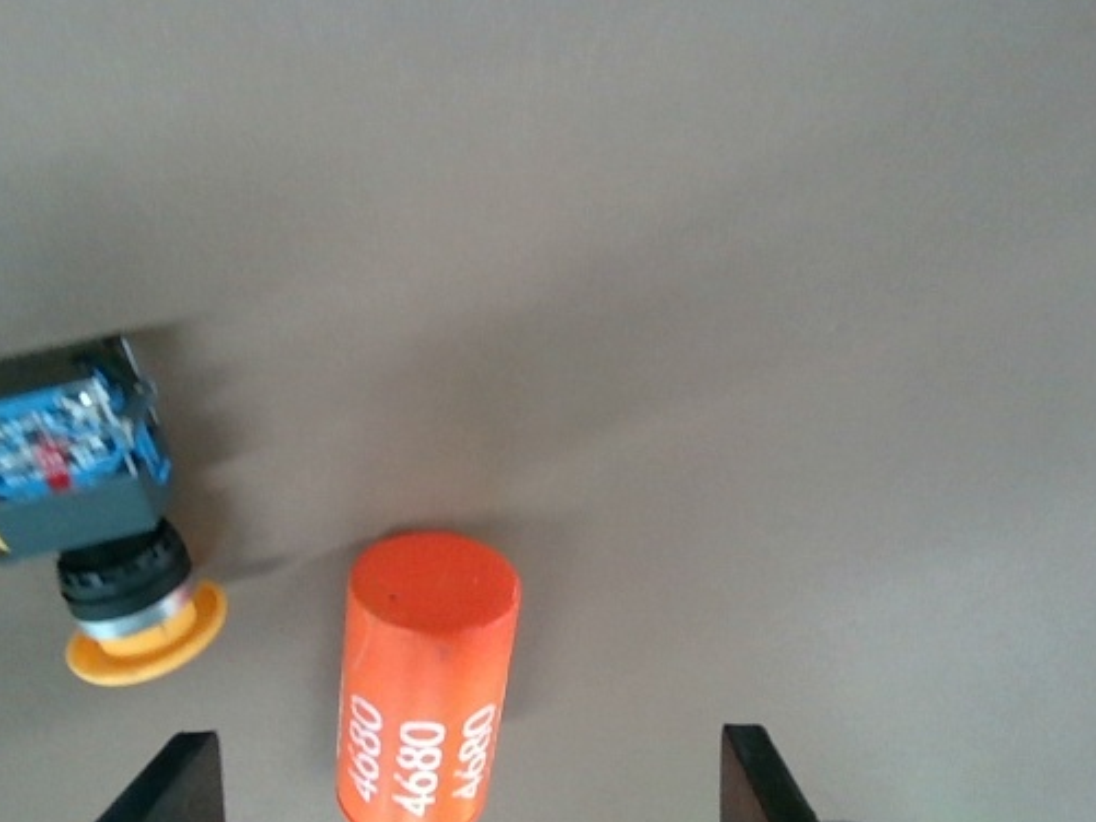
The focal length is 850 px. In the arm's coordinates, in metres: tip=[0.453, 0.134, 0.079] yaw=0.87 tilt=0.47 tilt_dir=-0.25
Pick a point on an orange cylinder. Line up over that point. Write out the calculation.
Orange cylinder: at (432, 597)
Going straight down, the gripper lands at: (425, 499)
Gap right in the image ≈ -0.002 m
Gap up in the image ≈ -0.010 m
Image right, in the arm's axes = (cos(yaw), sin(yaw)) = (cos(0.87), sin(0.87)) = (0.645, 0.764)
Image up, in the arm's axes = (-sin(yaw), cos(yaw)) = (-0.764, 0.645)
Move = gap right × image right + gap up × image up = -0.002 × (0.645, 0.764) + (-0.010) × (-0.764, 0.645) = (0.006, -0.008) m
Target = tip + move = (0.453, 0.134) + (0.006, -0.008) = (0.459, 0.126) m
Distance to move = √(0.006² + (-0.008)²) = 0.010 m
Lined up before moving (within 0.02 m)? 0.010 < 0.02, so yes
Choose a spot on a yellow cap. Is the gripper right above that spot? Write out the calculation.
Yellow cap: at (145, 656)
Going straight down, the gripper lands at: (425, 499)
Gap right in the image ≈ -0.073 m
Gap up in the image ≈ -0.013 m
Image right, in the arm's axes = (cos(yaw), sin(yaw)) = (cos(0.87), sin(0.87)) = (0.645, 0.764)
Image up, in the arm's axes = (-sin(yaw), cos(yaw)) = (-0.764, 0.645)
Move = gap right × image right + gap up × image up = -0.073 × (0.645, 0.764) + (-0.013) × (-0.764, 0.645) = (-0.037, -0.064) m
Target = tip + move = (0.453, 0.134) + (-0.037, -0.064) = (0.416, 0.070) m
Distance to move = √((-0.037)² + (-0.064)²) = 0.074 m
Lined up (within 0.02 m)? 0.074 ≥ 0.02, so no
